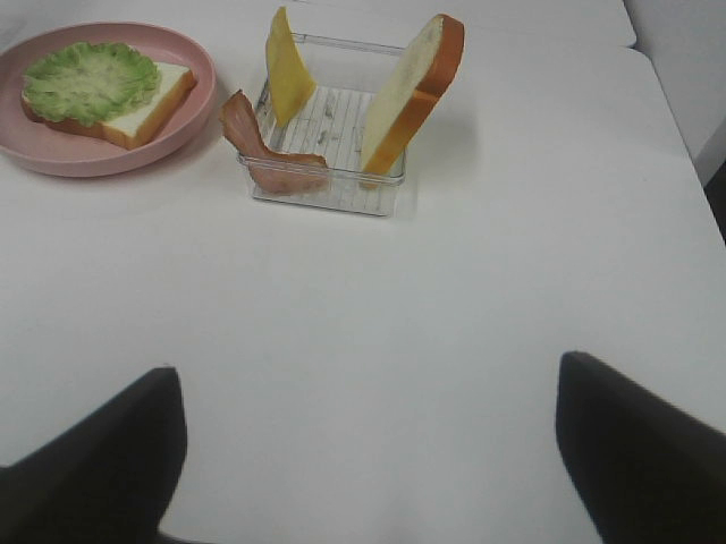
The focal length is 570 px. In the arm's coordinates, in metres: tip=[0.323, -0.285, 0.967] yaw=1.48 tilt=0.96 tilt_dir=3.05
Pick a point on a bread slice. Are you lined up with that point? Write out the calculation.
Bread slice: pixel (424, 70)
Spot straight below the gripper: below the image
Error right in the image: about 0.053 m
Error up in the image: about 0.302 m
Image right, in the arm's axes = (cos(yaw), sin(yaw)) = (cos(1.48), sin(1.48)) = (0.091, 0.996)
Image up, in the arm's axes = (-sin(yaw), cos(yaw)) = (-0.996, 0.091)
Move = error right * image right + error up * image up = 0.053 * (0.091, 0.996) + 0.302 * (-0.996, 0.091) = (-0.296, 0.080) m
New position = tip + move = (0.323, -0.285) + (-0.296, 0.080) = (0.027, -0.205) m
Length of the move = sqrt((-0.296)^2 + 0.080^2) = 0.307 m
Lined up (within 0.02 m)? 0.307 >= 0.02, so no
